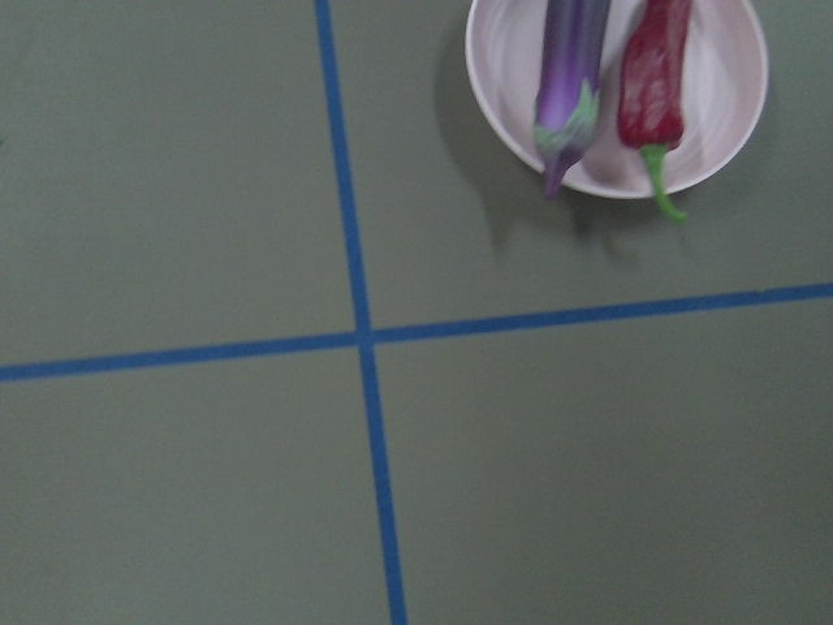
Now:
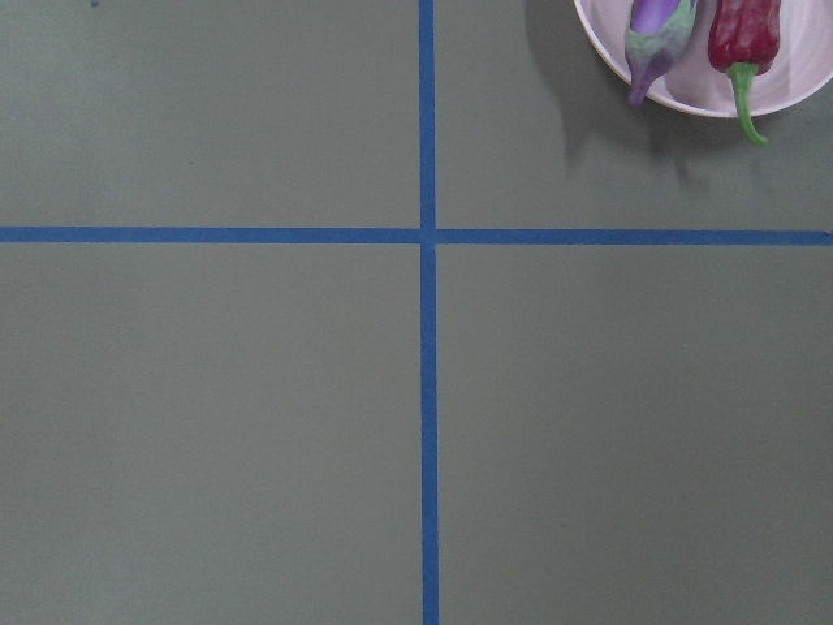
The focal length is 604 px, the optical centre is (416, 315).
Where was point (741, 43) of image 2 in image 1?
[647, 126]
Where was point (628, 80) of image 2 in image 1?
[541, 171]
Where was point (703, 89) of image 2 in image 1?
[619, 167]
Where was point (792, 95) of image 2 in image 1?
[706, 167]
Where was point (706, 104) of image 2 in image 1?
[623, 182]
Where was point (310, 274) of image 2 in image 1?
[250, 389]
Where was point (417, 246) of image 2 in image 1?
[355, 349]
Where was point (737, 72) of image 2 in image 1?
[648, 152]
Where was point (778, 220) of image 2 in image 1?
[709, 286]
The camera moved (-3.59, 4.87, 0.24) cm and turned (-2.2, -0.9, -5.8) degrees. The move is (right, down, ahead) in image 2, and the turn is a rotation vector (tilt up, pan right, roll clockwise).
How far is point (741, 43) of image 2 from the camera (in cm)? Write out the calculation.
Match in image 1: (647, 126)
Lens distortion: small
Corrected for the turn = (647, 126) rotated by (2.2, 0.9, 5.8) degrees = (680, 124)
Disparity in y = 124 - 43 = 81 px
Pixels from centre = 124 - 315 = -191 px
Depth = (focal length * move down - pixels from centre * move ahead) / disparity = (604 * 4.87 - (-191) * 0.24) / 81 = (2941.48 - (-45.84)) / 81 = 2987.32 / 81 = 36.9 cm
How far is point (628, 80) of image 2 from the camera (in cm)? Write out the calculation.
Match in image 1: (541, 171)
Lens distortion: small
Corrected for the turn = (541, 171) rotated by (2.2, 0.9, 5.8) degrees = (567, 160)
Disparity in y = 160 - 80 = 80 px
Pixels from centre = 160 - 315 = -155 px
Depth = (focal length * move down - pixels from centre * move ahead) / disparity = (604 * 4.87 - (-155) * 0.24) / 80 = (2941.48 - (-37.2)) / 80 = 2978.68 / 80 = 37.2 cm
